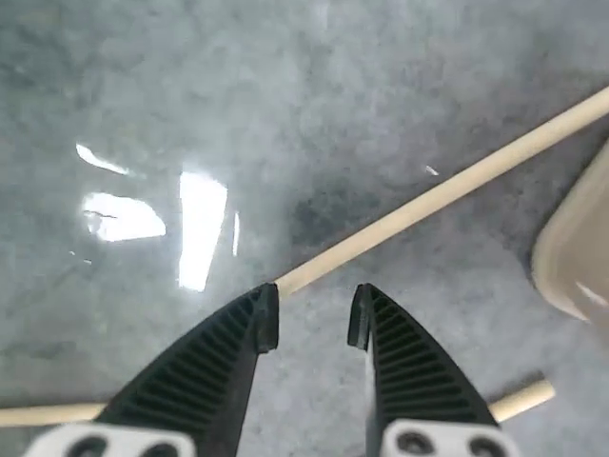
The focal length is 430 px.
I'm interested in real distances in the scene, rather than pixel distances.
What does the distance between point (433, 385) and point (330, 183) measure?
0.058m

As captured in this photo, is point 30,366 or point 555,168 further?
point 30,366

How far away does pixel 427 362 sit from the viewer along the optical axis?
3.75 inches

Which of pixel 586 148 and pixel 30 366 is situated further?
pixel 30 366

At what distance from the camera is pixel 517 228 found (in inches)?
4.78

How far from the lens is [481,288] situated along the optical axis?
0.128 m

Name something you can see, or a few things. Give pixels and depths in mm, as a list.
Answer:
- loose stick [429,200]: 120 mm

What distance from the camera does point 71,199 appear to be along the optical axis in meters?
0.123

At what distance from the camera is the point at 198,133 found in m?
0.116

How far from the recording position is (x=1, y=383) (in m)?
0.145

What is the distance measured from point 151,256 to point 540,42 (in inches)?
4.70

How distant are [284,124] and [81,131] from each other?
0.055 metres

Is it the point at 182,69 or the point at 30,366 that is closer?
the point at 182,69

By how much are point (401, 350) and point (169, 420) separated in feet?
0.167

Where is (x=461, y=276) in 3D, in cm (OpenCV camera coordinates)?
(4.4, 1.4, 12.7)

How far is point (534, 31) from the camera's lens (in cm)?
10.6

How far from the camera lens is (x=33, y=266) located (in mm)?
130

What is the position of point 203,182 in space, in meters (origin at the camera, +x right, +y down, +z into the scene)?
(-0.031, -0.013, 0.121)
